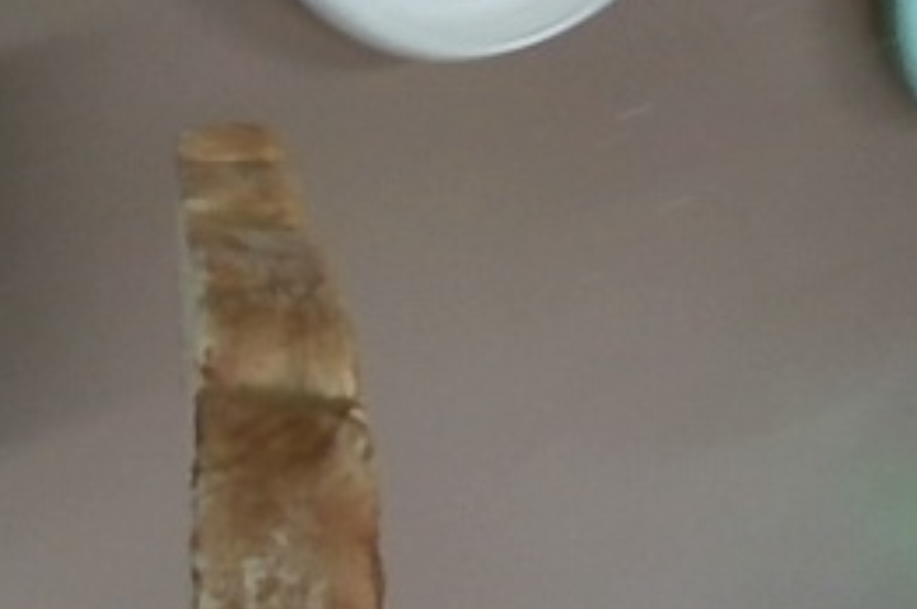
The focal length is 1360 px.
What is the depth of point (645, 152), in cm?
55.5
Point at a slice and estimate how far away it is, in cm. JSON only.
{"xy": [278, 558], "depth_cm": 11.9}
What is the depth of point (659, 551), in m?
0.662
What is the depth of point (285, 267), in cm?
15.4
